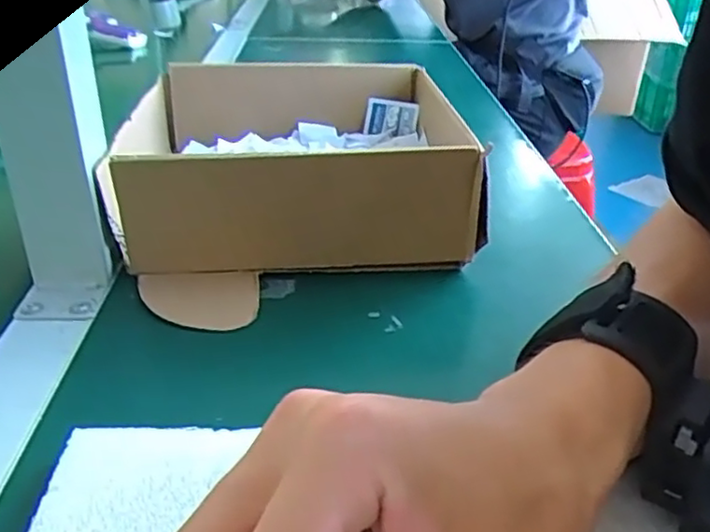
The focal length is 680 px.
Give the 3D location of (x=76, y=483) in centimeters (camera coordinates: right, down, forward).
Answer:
(-9.9, 7.7, 24.3)

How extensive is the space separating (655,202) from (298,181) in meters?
2.322

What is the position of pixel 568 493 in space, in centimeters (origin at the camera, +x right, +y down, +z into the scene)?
(5.3, 5.6, 16.9)

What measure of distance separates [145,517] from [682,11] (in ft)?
9.053

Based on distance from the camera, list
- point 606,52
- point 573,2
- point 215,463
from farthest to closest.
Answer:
point 606,52 → point 573,2 → point 215,463

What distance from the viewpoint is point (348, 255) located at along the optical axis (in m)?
0.392

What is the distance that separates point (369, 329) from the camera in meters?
0.353

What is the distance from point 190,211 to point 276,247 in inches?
2.03

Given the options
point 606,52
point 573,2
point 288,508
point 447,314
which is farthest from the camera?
point 606,52

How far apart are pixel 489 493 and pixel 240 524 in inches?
2.26

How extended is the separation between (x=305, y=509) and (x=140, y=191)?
0.258m

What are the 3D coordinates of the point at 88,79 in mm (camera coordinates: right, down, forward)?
(-143, -100, 367)

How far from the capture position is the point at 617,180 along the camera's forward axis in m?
2.496

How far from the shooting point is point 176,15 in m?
1.488

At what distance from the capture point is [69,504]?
0.774ft

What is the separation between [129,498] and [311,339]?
0.132m

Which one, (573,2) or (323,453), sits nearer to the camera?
(323,453)

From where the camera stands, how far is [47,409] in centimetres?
29.6

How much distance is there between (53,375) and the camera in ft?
1.027

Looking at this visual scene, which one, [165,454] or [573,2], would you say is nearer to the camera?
[165,454]

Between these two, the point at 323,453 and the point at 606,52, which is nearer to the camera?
the point at 323,453

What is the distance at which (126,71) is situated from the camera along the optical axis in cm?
99.4

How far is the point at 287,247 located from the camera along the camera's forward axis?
1.267 ft
